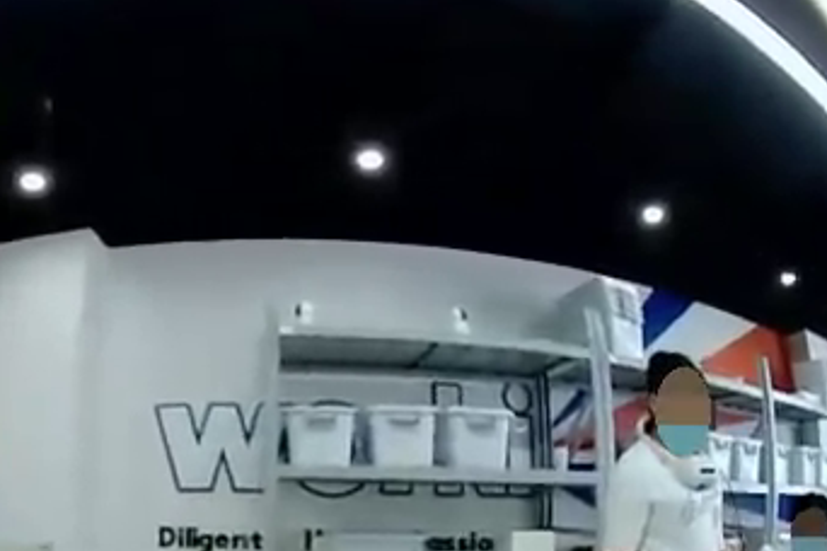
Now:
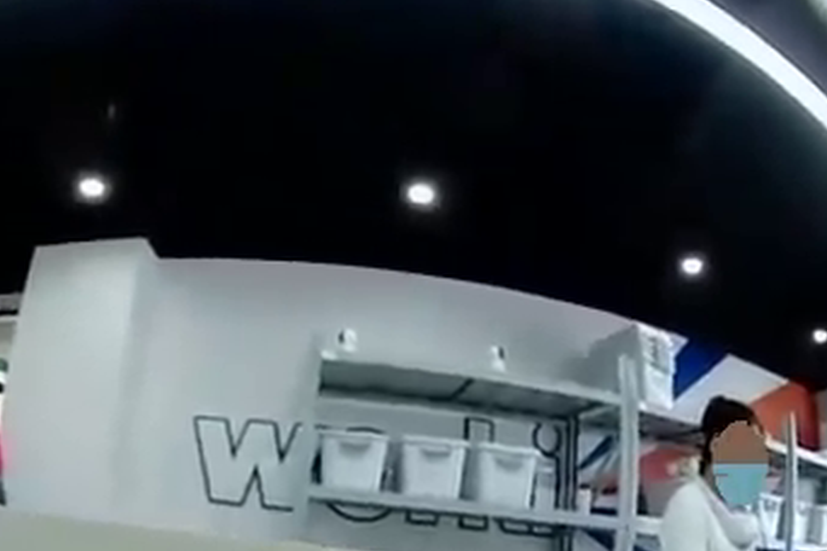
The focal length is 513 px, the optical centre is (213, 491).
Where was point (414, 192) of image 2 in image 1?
[363, 158]
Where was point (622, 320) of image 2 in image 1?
[585, 273]
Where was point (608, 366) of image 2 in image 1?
[574, 320]
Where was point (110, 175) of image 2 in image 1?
[50, 167]
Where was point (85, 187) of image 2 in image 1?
[26, 182]
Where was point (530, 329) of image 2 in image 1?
[492, 289]
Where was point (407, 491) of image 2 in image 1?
[378, 463]
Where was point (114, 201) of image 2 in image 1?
[57, 194]
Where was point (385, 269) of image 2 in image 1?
[339, 240]
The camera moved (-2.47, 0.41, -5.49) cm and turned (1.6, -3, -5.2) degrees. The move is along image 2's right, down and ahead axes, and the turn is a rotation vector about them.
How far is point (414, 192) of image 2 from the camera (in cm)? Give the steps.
In image 1: (363, 158)
Lens distortion: too large to triangulate
Depth by eye ≈ 188.0 cm
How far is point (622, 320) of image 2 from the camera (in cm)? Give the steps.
In image 1: (585, 273)
Lens distortion: too large to triangulate
Depth by eye ≈ 236.8 cm
